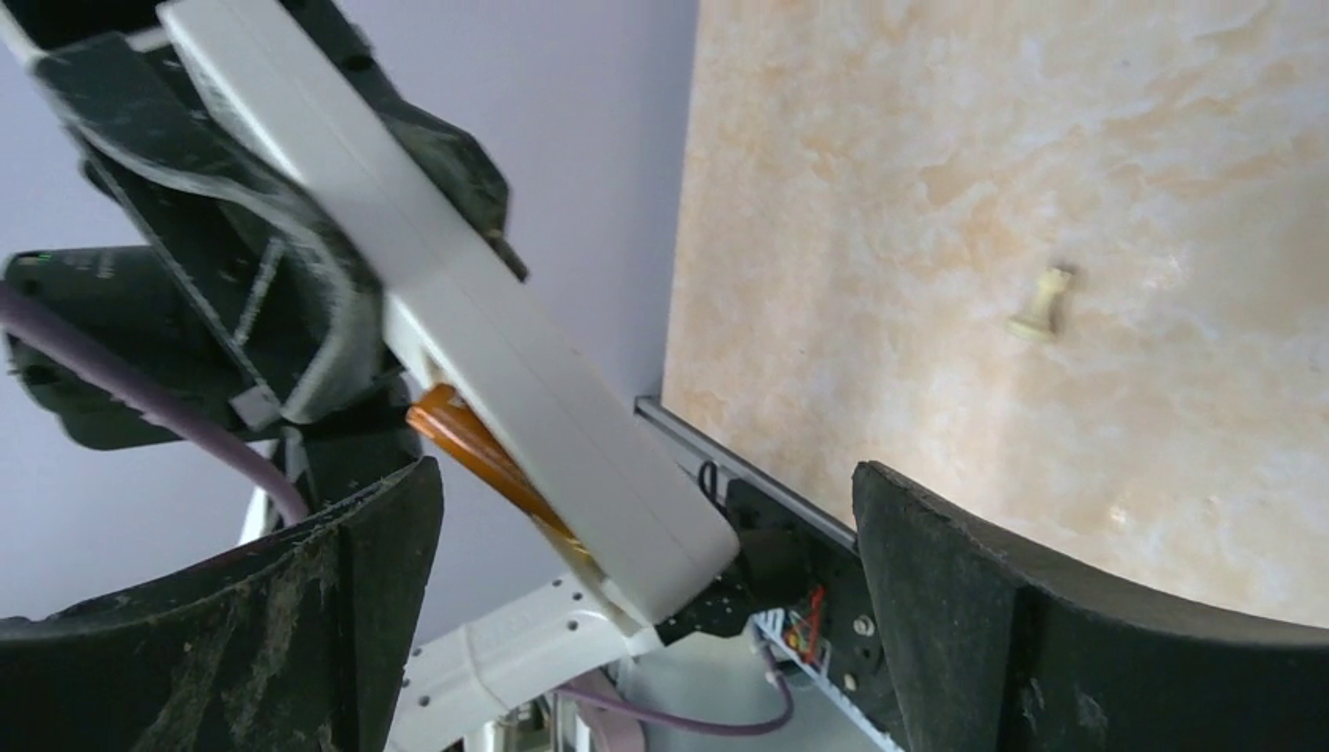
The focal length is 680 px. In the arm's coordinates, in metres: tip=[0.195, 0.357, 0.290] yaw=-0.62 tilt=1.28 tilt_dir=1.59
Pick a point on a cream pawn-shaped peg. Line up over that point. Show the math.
Cream pawn-shaped peg: at (1032, 325)
Spot straight below the gripper: (1251, 436)
Gap right in the picture ≈ -0.088 m
Gap up in the picture ≈ 0.053 m
Picture right, in the arm's axes = (cos(yaw), sin(yaw)) = (cos(-0.62), sin(-0.62)) = (0.814, -0.581)
Picture up, in the arm's axes = (-sin(yaw), cos(yaw)) = (0.581, 0.814)
Move = gap right × picture right + gap up × picture up = -0.088 × (0.814, -0.581) + 0.053 × (0.581, 0.814) = (-0.041, 0.094) m
New position = tip + move = (0.195, 0.357) + (-0.041, 0.094) = (0.154, 0.451) m
Length of the move = √((-0.041)² + 0.094²) = 0.103 m
Lined up to begin with (within 0.02 m)? 0.103 ≥ 0.02, so no
